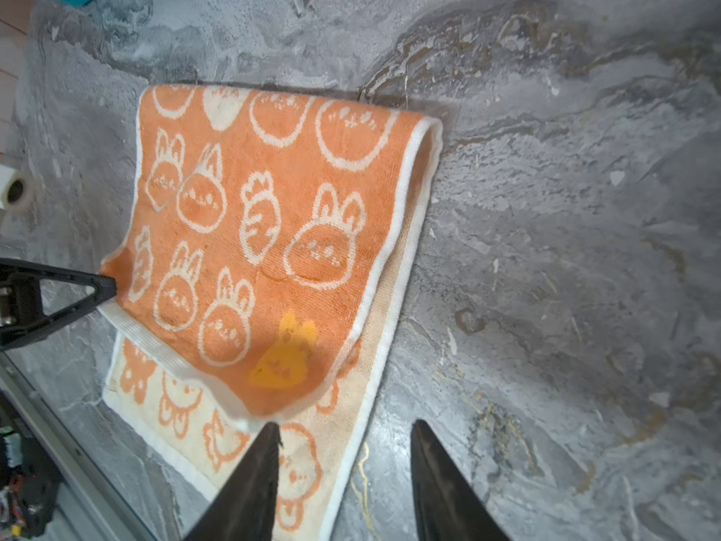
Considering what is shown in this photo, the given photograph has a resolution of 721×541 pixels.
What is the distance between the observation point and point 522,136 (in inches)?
5.90

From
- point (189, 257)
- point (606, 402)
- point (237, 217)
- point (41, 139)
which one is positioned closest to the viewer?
point (606, 402)

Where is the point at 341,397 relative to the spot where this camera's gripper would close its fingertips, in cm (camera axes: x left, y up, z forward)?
(0.6, -2.1, 8.5)

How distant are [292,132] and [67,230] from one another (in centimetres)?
33.2

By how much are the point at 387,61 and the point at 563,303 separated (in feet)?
0.51

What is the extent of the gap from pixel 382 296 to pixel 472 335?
0.05 meters

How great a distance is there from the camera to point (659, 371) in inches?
5.03

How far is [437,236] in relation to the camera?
0.540ft

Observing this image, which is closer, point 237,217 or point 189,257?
point 237,217

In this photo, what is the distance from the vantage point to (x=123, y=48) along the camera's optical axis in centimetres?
30.0

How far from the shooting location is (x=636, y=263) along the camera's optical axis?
132 mm

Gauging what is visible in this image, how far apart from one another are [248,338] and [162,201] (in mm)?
142

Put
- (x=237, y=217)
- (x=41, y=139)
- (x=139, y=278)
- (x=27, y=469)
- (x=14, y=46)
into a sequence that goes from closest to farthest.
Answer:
(x=237, y=217) < (x=139, y=278) < (x=27, y=469) < (x=41, y=139) < (x=14, y=46)

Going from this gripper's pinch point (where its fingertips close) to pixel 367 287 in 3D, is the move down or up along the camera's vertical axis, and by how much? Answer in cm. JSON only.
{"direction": "up", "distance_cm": 4.0}

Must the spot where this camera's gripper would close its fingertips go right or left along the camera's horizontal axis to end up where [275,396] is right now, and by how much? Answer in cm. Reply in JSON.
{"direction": "left", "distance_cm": 4.7}

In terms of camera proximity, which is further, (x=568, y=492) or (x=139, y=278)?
(x=139, y=278)

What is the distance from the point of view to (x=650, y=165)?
131mm

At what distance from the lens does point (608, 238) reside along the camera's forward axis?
0.445ft

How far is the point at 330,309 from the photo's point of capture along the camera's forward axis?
18.2 centimetres

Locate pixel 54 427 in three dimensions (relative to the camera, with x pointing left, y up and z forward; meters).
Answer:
(0.350, -0.168, 0.328)

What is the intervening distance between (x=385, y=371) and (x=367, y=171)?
4.16 inches

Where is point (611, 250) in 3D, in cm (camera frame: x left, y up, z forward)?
(-10.7, 0.8, 13.5)

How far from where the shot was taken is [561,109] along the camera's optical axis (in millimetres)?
144

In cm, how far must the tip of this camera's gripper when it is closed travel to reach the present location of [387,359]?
8.1

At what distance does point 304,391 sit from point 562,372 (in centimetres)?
13.4

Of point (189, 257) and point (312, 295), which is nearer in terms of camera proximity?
point (312, 295)

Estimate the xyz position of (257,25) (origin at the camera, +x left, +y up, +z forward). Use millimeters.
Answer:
(79, 175, 224)
